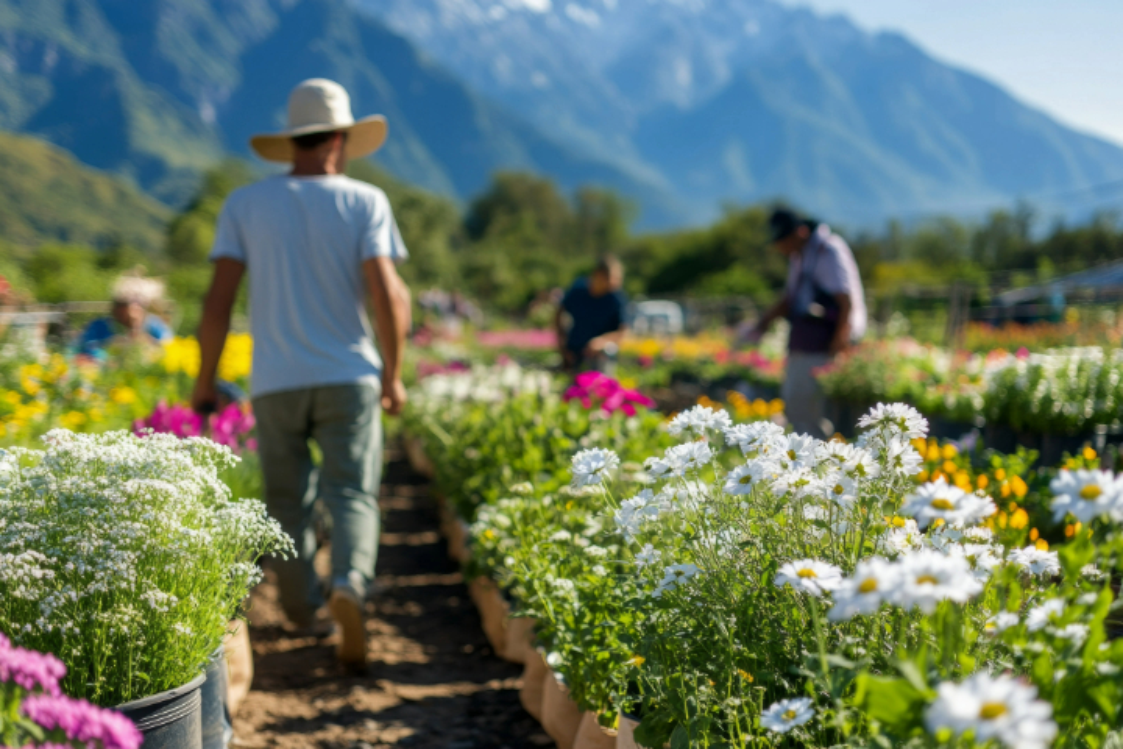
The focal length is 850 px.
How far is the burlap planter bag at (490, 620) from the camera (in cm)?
327.2
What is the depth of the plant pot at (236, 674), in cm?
266.0
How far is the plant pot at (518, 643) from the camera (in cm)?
302.8
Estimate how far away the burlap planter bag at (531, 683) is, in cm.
264.8
